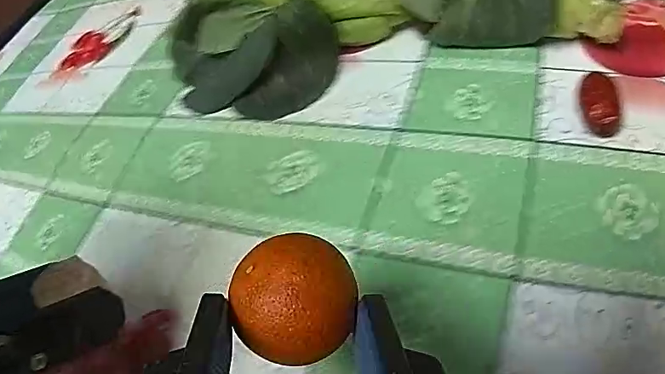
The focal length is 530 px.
**With equal real widths, which would appear wider in the image: the orange at 294,298 or the red date?**
The orange.

**Which would a vertical shutter slit moving right-to-left across the frame expose first, the orange at 294,298 or the red date?**
The red date.

**Which side of the frame, left or right, would you cut away to lose the red date while keeping the orange at 294,298?**
Right.

**A scan reads the image's pixels row by row starting from the top. Which does it reach first, the orange at 294,298 or the red date?**
The red date.

**If a depth map placed the red date at the distance where the orange at 294,298 really is, would the mapped distance for the red date be too low or too high?**
Too low.

